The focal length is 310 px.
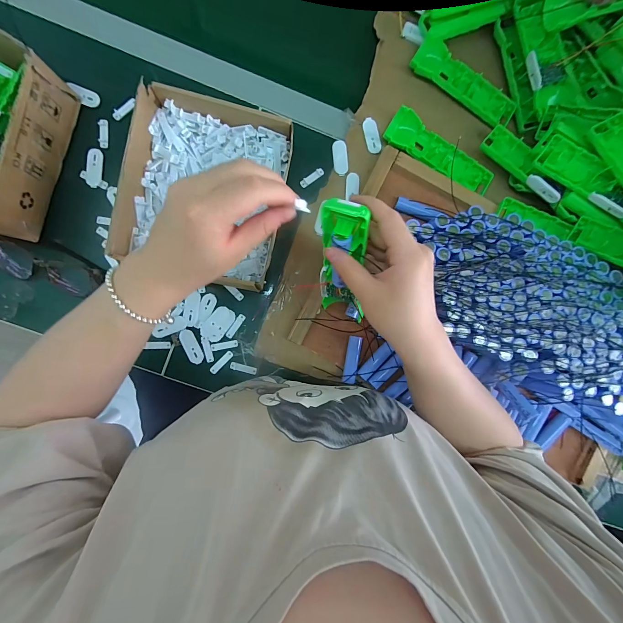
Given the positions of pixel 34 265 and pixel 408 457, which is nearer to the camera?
pixel 408 457

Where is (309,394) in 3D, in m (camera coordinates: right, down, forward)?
(-0.002, 0.083, 0.309)

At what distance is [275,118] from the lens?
37.5 cm

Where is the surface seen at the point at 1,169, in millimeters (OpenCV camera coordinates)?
(-327, -150, 326)

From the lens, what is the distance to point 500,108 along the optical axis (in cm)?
44.0

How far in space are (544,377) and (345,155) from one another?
39.2 centimetres

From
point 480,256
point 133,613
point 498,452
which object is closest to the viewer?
point 133,613

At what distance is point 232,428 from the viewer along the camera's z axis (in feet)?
0.858

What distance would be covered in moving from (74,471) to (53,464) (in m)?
0.016

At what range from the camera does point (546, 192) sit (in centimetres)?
41.2

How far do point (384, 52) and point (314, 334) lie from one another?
418 millimetres

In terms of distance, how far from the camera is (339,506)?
198 millimetres

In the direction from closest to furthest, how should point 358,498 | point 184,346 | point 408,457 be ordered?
point 358,498 < point 408,457 < point 184,346

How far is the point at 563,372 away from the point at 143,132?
0.586 m

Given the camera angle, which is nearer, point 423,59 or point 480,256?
point 480,256

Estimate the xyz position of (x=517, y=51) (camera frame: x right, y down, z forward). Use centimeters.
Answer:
(29.3, -37.0, 43.9)

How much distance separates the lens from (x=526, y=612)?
16.6 cm

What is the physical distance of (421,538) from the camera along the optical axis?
0.186m

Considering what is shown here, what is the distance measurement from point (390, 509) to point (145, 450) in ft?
0.668

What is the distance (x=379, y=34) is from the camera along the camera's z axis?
44.4 centimetres

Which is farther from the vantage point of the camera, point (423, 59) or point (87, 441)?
point (423, 59)

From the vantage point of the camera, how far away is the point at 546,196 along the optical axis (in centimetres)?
41.5
